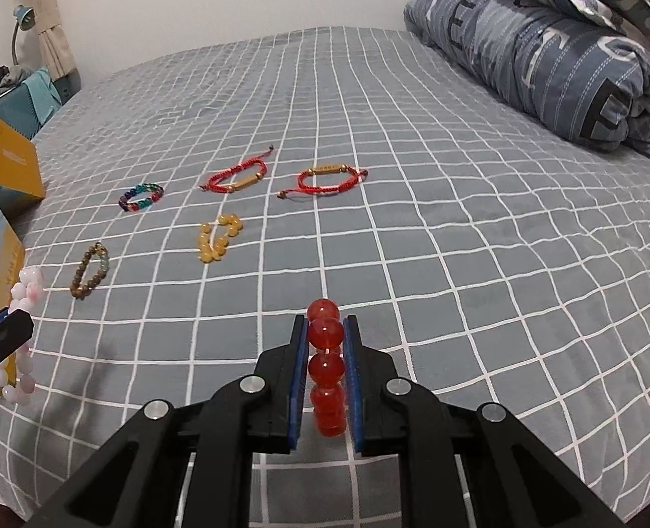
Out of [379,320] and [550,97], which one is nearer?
[379,320]

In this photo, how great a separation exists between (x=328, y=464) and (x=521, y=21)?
76.3cm

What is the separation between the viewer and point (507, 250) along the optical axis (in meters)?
0.246

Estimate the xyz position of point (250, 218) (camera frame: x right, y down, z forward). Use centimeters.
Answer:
(-7.2, -4.3, 29.2)

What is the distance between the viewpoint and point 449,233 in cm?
26.4

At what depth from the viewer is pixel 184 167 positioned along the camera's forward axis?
0.388 metres

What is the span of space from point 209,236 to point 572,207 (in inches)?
15.54

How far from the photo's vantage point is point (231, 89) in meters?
0.650

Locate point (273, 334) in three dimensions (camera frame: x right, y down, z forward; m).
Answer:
(-0.036, 0.049, 0.210)

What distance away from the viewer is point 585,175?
0.307m

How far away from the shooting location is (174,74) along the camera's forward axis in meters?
0.782

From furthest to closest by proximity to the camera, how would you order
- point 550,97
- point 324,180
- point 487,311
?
point 550,97, point 324,180, point 487,311

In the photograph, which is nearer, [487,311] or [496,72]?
[487,311]

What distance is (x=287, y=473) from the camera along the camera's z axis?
14.4 centimetres

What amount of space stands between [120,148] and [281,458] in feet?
1.984

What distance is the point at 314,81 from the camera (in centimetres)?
64.3

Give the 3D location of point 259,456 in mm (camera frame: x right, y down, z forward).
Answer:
(-38, 111, 151)

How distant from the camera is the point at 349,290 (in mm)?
231

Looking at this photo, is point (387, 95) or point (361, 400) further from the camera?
point (387, 95)

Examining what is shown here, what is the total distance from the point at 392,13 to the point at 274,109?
79.3 centimetres

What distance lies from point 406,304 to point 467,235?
0.098 meters

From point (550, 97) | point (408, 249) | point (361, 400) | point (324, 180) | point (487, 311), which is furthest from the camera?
point (550, 97)

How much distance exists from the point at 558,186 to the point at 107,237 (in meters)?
0.539
